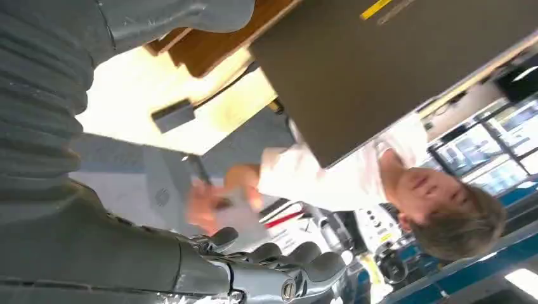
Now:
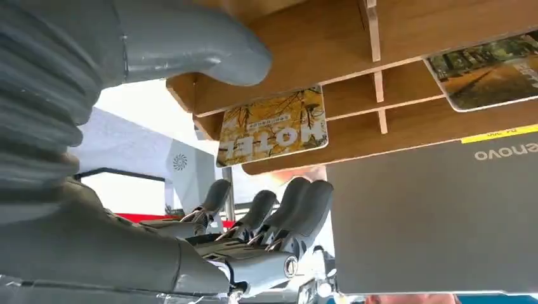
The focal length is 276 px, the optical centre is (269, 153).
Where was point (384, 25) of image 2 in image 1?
out of view
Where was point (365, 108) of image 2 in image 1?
out of view
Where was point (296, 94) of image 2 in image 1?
out of view
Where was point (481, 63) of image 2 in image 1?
out of view
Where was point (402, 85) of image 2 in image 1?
out of view
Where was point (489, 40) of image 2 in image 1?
out of view
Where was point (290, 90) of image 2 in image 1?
out of view
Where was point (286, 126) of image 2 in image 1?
out of view
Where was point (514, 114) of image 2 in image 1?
out of view
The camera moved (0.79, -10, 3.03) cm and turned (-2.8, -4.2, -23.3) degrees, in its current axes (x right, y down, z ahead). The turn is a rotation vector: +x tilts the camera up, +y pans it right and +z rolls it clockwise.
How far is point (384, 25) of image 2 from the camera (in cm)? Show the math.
In image 1: out of view, so can't triangulate
Estimated depth ≈ 13.1 cm
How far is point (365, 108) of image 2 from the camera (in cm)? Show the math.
In image 1: out of view, so can't triangulate
Estimated depth ≈ 14.7 cm
